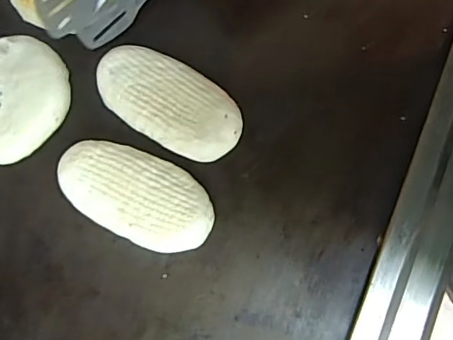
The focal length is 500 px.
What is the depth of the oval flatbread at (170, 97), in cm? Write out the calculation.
Opposite edges: (99, 61), (236, 145)
Real size ≈ 14.2 cm
Apparent size = √((236 − 99)² + (145 − 61)²) = 161 px
Depth = focal length × real size ÷ apparent size = 500 × 14.2 ÷ 161 = 44.1 cm
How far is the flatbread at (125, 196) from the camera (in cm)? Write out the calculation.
Opposite edges: (61, 156), (209, 233)
Real size ≈ 14.3 cm
Apparent size = √((209 − 61)² + (233 − 156)²) = 167 px
Depth = focal length × real size ÷ apparent size = 500 × 14.3 ÷ 167 = 42.8 cm
